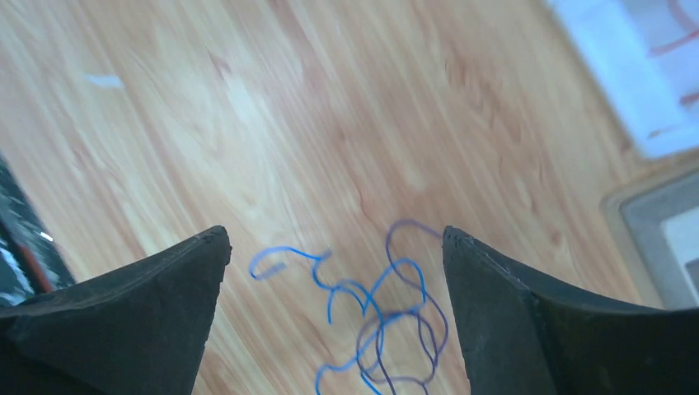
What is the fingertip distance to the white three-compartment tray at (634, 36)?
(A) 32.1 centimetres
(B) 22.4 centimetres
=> (B) 22.4 centimetres
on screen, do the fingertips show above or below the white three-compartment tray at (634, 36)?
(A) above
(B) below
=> (B) below
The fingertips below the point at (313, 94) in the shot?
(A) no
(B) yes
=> (B) yes
